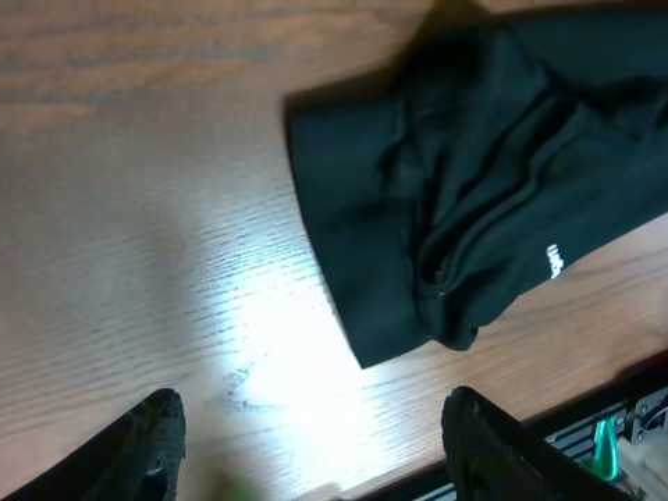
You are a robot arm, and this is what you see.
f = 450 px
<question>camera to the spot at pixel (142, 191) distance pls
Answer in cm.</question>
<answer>Roughly 26.2 centimeters.</answer>
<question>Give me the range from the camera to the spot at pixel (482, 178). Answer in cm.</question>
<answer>The depth is 28.8 centimeters.</answer>
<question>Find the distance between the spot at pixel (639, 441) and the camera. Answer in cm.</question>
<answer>That's 48.5 centimeters.</answer>
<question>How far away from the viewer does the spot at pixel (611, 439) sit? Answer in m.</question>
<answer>About 0.464 meters.</answer>
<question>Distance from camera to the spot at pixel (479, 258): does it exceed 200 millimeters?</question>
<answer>Yes.</answer>
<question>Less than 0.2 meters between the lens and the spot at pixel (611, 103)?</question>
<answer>No.</answer>
